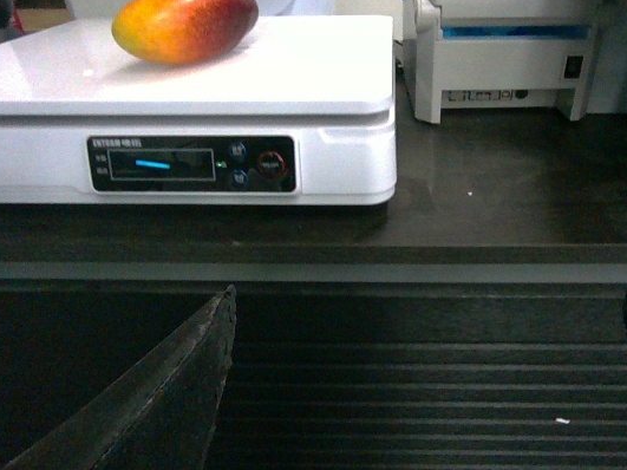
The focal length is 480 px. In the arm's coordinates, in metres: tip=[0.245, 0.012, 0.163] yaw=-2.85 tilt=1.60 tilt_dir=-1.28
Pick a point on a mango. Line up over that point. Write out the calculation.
Mango: pixel (187, 21)
Spot straight below the gripper: below the image
Gap right in the image ~ -0.148 m
Gap up in the image ~ 0.267 m
Image right, in the arm's axes = (cos(yaw), sin(yaw)) = (cos(-2.85), sin(-2.85)) = (-0.958, -0.287)
Image up, in the arm's axes = (-sin(yaw), cos(yaw)) = (0.287, -0.958)
Move = gap right * image right + gap up * image up = -0.148 * (-0.958, -0.287) + 0.267 * (0.287, -0.958) = (0.218, -0.213) m
Target = tip + move = (0.245, 0.012) + (0.218, -0.213) = (0.463, -0.201) m
Distance to move = sqrt(0.218**2 + (-0.213)**2) = 0.305 m
Lined up to begin with (within 0.02 m)? 0.305 >= 0.02, so no
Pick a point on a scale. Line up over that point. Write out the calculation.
Scale: pixel (283, 121)
Spot straight below the gripper: below the image
Gap right in the image ~ -0.073 m
Gap up in the image ~ 0.205 m
Image right, in the arm's axes = (cos(yaw), sin(yaw)) = (cos(-2.85), sin(-2.85)) = (-0.958, -0.287)
Image up, in the arm's axes = (-sin(yaw), cos(yaw)) = (0.287, -0.958)
Move = gap right * image right + gap up * image up = -0.073 * (-0.958, -0.287) + 0.205 * (0.287, -0.958) = (0.129, -0.175) m
Target = tip + move = (0.245, 0.012) + (0.129, -0.175) = (0.374, -0.163) m
Distance to move = sqrt(0.129**2 + (-0.175)**2) = 0.217 m
Lined up to begin with (within 0.02 m)? 0.217 >= 0.02, so no
